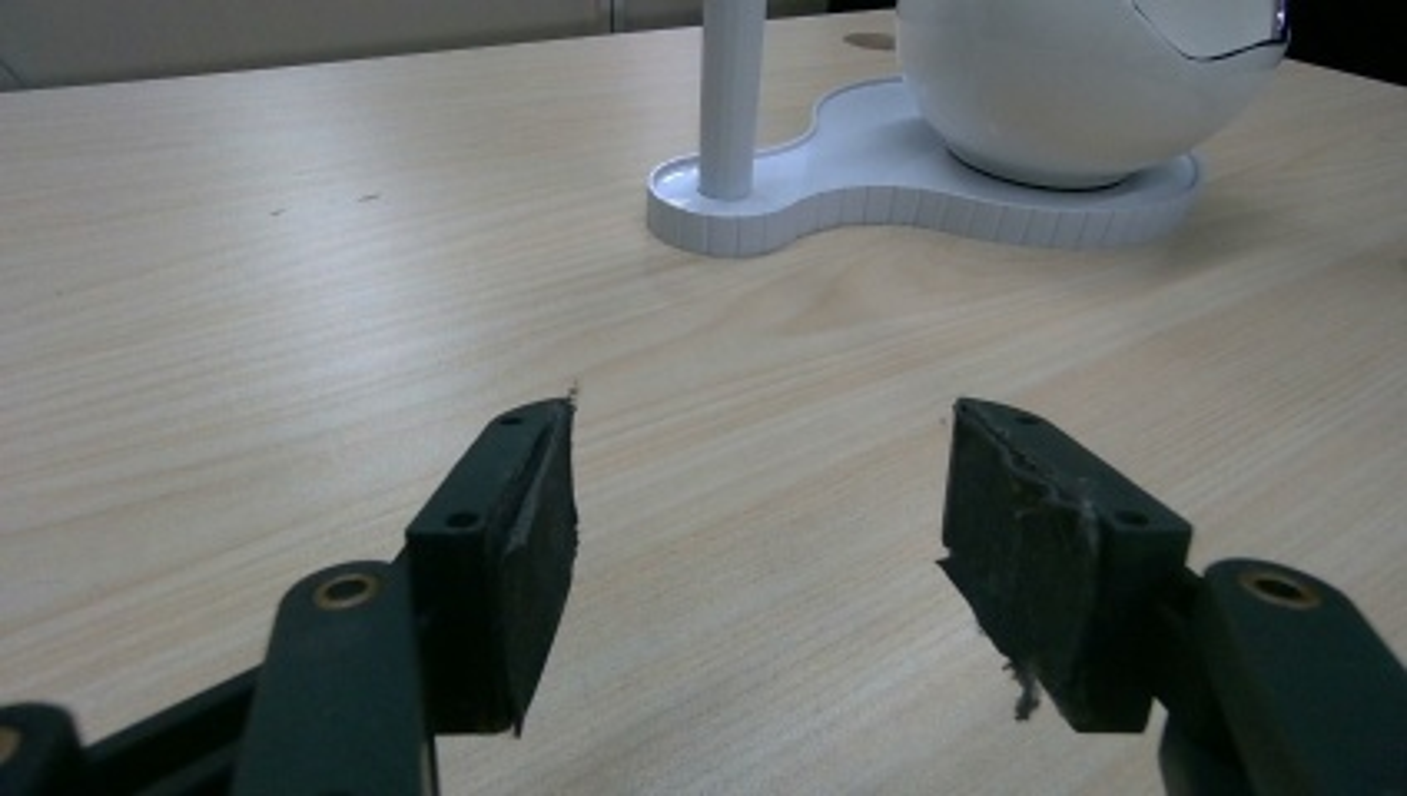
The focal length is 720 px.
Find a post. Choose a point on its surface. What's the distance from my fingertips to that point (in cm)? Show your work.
Where the fingertips would meet: pixel (764, 445), depth ≈ 11.4 cm
Post: pixel (725, 101), depth ≈ 24.0 cm
Ahead = object depth - fingertip depth = 24.0 - 11.4 = 12.6 cm
Right of the fingertips ≈ -0.2 cm
Down from the fingertips ≈ -10.7 cm
Distance = √(ahead² + right² + down²) = √(12.6² + (-0.2)² + (-10.7)²) = 16.5 cm
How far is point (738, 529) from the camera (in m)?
0.159
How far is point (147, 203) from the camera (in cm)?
26.9
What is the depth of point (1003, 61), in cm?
23.7
